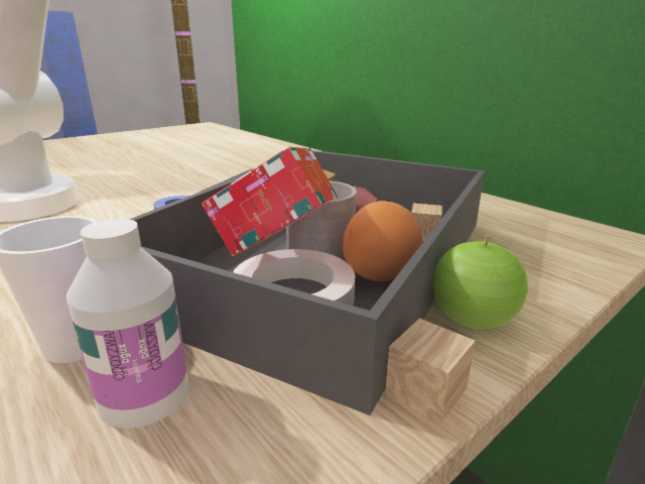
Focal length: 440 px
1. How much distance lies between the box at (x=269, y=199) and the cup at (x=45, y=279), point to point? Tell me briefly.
Straight line: 0.174 m.
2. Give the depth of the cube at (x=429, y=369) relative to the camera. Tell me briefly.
Roughly 0.271 m.
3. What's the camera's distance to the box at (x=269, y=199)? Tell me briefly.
Roughly 0.374 m.
